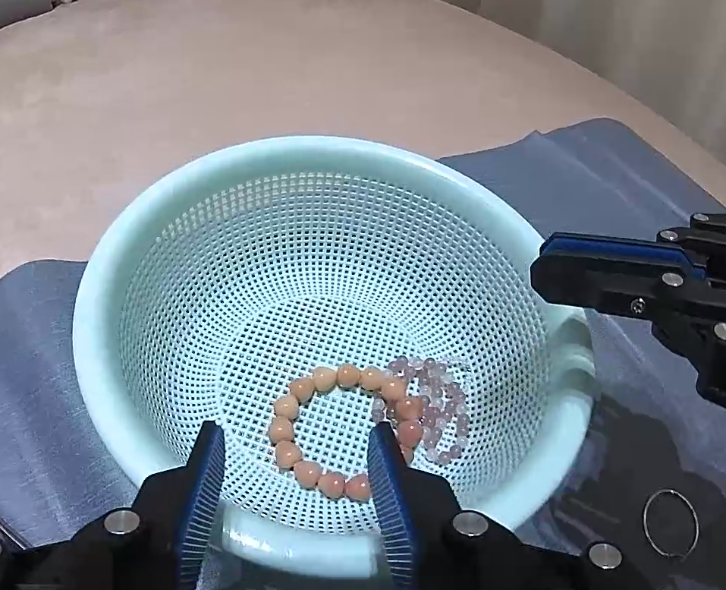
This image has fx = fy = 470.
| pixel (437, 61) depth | 539 millimeters |
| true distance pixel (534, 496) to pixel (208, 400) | 152 millimeters |
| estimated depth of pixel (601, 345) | 273 millimeters |
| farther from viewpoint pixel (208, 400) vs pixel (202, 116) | Pixel (202, 116) |
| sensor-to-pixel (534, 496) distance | 132 millimeters |
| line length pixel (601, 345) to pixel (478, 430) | 121 millimeters |
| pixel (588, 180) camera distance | 390 millimeters |
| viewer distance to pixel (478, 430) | 212 millimeters |
